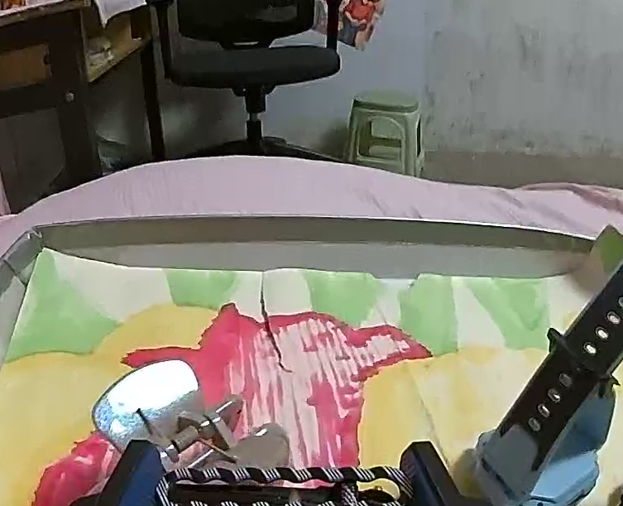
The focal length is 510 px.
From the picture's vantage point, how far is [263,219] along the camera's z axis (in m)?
0.271

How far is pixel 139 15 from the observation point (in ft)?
4.178

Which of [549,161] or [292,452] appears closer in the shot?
[292,452]

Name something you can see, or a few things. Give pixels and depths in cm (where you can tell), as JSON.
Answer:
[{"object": "blue watch", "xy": [546, 450], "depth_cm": 13.2}, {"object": "striped fabric hair band", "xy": [280, 484]}]

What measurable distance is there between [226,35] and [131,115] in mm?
511

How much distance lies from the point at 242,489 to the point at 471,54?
2219 millimetres

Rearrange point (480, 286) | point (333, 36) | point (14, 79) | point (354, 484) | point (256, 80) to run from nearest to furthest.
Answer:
point (354, 484)
point (480, 286)
point (14, 79)
point (256, 80)
point (333, 36)

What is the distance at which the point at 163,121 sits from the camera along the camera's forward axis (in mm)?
1915

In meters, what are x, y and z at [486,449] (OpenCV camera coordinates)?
(0.060, 0.064, 0.156)

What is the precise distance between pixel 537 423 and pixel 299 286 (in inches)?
5.90

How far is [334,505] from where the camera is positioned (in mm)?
99

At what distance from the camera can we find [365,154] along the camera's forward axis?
1903 mm

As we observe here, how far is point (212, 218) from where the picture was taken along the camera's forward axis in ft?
0.871

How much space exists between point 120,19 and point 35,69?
50.7cm

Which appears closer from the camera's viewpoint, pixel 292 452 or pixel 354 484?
pixel 354 484

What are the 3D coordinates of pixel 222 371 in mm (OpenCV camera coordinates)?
(-37, 49, 205)

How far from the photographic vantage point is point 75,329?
216 millimetres

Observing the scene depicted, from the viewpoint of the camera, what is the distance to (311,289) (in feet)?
0.860
